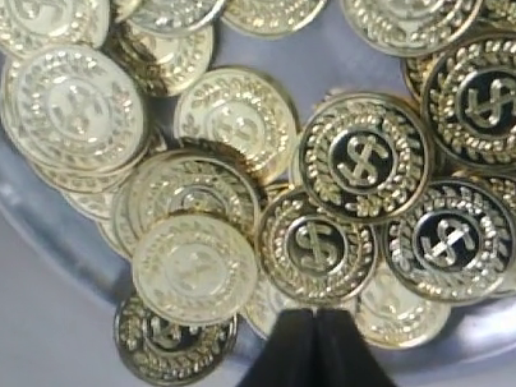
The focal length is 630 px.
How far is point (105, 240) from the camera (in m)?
0.170
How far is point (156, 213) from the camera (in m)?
0.165
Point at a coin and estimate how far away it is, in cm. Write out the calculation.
Pixel: (193, 261)
Endpoints: (152, 227), (237, 312)
Span in pixels = sqrt((237 - 152)^2 + (312 - 227)^2) = 120 px
True span: about 3.3 cm
Distance = focal length * true span / span in pixels = 630 * 3.3 / 120 = 17.3 cm
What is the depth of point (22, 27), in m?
0.154
